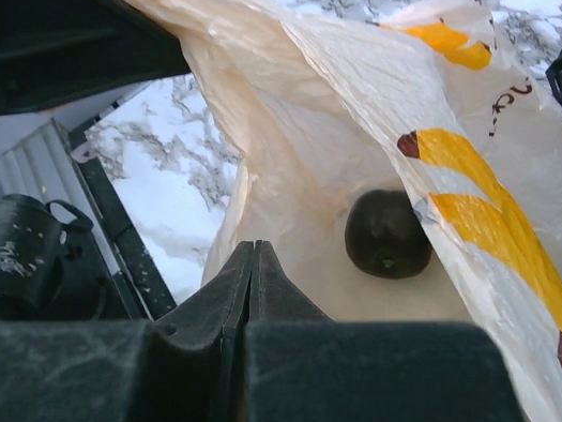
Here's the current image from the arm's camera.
What's the depth to pixel 385,18? Tell me briefly. Answer: Somewhere near 462 millimetres.
How far does pixel 125,126 lie from the point of view of this shot? Tell me briefly. Answer: 503 millimetres.
depth check: pixel 14,26 beyond pixel 153,165? Answer: no
Which one is farther, camera-wise: pixel 64,320 or pixel 398,126? Answer in a sentence. Answer: That would be pixel 64,320.
distance camera pixel 288,56
Answer in a sentence. Answer: The depth is 145 millimetres.
How far off is pixel 125,126 from pixel 398,126? Tell me briefly. Answer: Best guess: 450 millimetres.
Between pixel 153,165 and pixel 385,18, what's the distance? Tell me briefly. Answer: Straight line: 305 millimetres.
